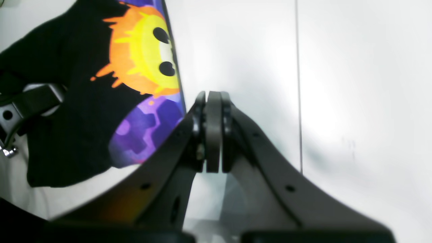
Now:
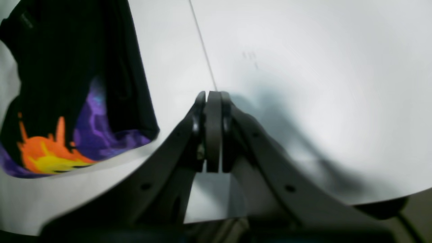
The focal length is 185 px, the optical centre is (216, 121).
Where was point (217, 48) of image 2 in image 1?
[313, 125]
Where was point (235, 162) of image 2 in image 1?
on the gripper
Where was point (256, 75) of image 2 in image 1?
[348, 167]
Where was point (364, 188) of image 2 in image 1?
out of view
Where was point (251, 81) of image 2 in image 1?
[341, 172]
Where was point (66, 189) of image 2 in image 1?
[99, 192]
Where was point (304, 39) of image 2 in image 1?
[412, 154]
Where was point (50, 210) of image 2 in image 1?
[76, 205]
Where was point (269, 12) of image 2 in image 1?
[383, 114]
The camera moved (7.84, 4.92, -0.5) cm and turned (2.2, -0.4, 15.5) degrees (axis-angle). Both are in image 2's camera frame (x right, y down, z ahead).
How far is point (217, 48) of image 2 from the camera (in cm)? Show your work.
Same point in image 1: (313, 125)
Lens distortion: small
With the camera's turn undone = (313, 125) rotated by (-2.2, 0.4, -15.5) degrees = (313, 106)
Parallax in x = 313 − 217 = 96 px
Pixels from centre = 313 − 216 = 97 px
Depth = (focal length × move right − pixels from centre × move ahead) / parallax = (185 × 7.84 − 97 × (-0.5)) / 96 = (1450.4 − (-48.5)) / 96 = 1498.9 / 96 = 15.6 cm
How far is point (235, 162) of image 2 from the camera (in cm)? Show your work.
Same point in image 1: it moves with the camera, so can't triangulate
Depth ≈ 9.4 cm
